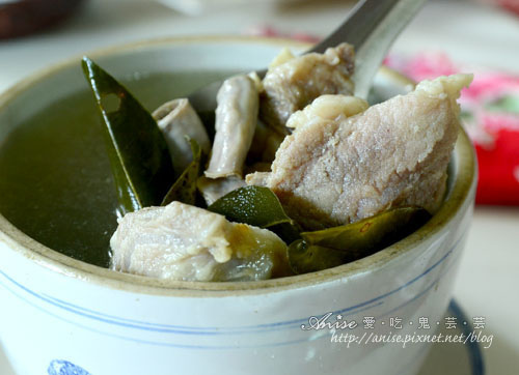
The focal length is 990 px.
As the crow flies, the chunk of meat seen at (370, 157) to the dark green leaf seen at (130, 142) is 2.6 in.
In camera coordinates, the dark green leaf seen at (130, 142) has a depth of 10.4 in.
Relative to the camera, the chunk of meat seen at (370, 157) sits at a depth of 9.3 in.
